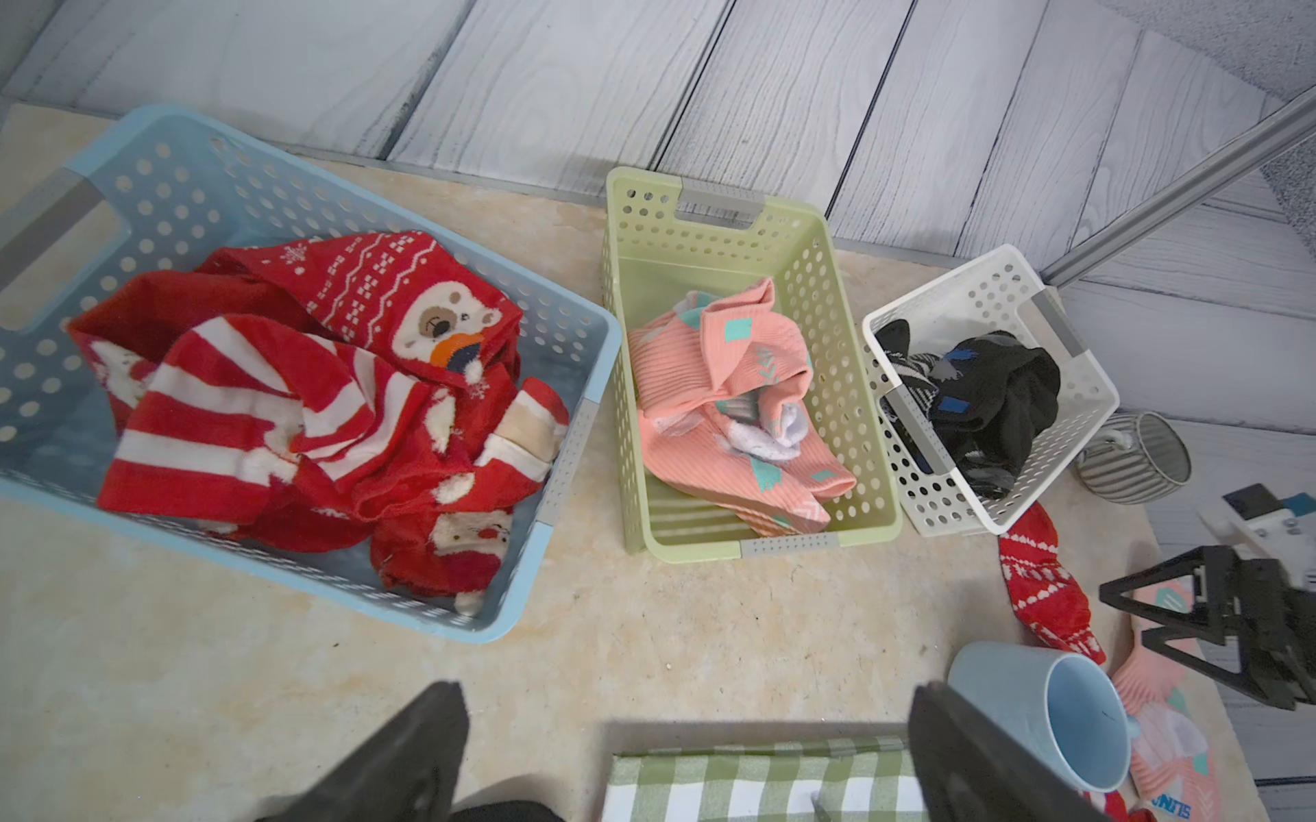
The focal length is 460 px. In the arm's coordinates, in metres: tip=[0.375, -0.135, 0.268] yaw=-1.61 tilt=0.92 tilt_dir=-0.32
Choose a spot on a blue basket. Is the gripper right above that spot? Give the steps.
Blue basket: pixel (199, 186)
Spot straight below the gripper: (546, 658)
Gap right in the image: about -0.249 m
Gap up in the image: about 0.262 m
Image right, in the arm's axes = (cos(yaw), sin(yaw)) = (cos(-1.61), sin(-1.61)) = (-0.039, -0.999)
Image up, in the arm's axes = (-sin(yaw), cos(yaw)) = (0.999, -0.039)
Move = gap right * image right + gap up * image up = -0.249 * (-0.039, -0.999) + 0.262 * (0.999, -0.039) = (0.271, 0.239) m
Target = tip + move = (0.375, -0.135) + (0.271, 0.239) = (0.646, 0.104) m
Length of the move = sqrt(0.271^2 + 0.239^2) = 0.361 m
Lined up (within 0.02 m)? 0.361 >= 0.02, so no
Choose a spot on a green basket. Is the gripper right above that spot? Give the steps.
Green basket: pixel (665, 255)
Spot straight below the gripper: (546, 658)
Gap right in the image: about 0.075 m
Gap up in the image: about 0.333 m
Image right, in the arm's axes = (cos(yaw), sin(yaw)) = (cos(-1.61), sin(-1.61)) = (-0.039, -0.999)
Image up, in the arm's axes = (-sin(yaw), cos(yaw)) = (0.999, -0.039)
Move = gap right * image right + gap up * image up = 0.075 * (-0.039, -0.999) + 0.333 * (0.999, -0.039) = (0.330, -0.088) m
Target = tip + move = (0.375, -0.135) + (0.330, -0.088) = (0.705, -0.223) m
Length of the move = sqrt(0.330^2 + (-0.088)^2) = 0.342 m
Lined up (within 0.02 m)? 0.342 >= 0.02, so no
